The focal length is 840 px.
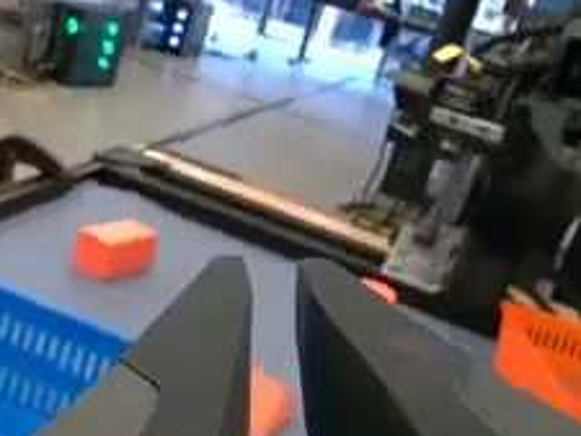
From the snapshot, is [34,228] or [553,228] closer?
[34,228]

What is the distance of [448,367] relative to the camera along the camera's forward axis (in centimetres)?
7.6

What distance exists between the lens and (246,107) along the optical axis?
498.6cm

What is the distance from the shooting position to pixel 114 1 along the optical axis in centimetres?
475.2

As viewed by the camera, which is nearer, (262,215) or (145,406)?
(145,406)

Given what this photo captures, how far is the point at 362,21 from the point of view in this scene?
522.7 centimetres

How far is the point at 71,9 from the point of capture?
4661 mm

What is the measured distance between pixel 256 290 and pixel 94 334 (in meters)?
0.28

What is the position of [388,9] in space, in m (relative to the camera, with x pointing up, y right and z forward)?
(1.258, 0.575, 5.048)

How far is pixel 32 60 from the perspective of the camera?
467.1cm

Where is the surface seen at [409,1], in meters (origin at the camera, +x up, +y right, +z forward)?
(1.312, 0.702, 5.084)

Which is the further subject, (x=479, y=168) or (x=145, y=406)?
(x=479, y=168)

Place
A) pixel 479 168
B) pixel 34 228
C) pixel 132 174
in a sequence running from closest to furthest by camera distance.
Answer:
pixel 34 228, pixel 479 168, pixel 132 174

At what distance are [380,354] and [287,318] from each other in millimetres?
567

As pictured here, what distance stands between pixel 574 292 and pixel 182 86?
439.7 cm

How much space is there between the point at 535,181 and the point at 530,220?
0.19 m

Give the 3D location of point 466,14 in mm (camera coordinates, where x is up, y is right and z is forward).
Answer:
(282, 238, 1170)

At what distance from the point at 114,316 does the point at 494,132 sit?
28.4cm

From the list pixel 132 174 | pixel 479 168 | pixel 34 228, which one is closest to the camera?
pixel 34 228

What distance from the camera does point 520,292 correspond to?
2.541 feet

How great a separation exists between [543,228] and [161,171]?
1.194 feet

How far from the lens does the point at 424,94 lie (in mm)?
588

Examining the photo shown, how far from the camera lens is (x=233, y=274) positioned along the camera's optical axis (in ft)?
0.33
